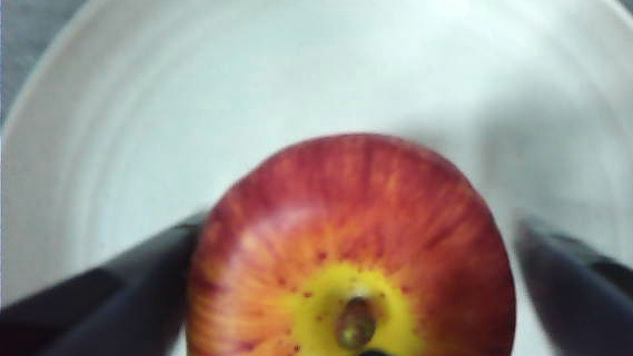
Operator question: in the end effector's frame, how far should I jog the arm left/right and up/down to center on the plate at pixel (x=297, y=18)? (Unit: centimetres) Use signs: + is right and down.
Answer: [-2.3, -4.4]
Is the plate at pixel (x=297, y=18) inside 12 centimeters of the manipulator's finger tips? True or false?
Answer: True
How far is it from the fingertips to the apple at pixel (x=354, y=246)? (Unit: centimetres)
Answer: 4.6
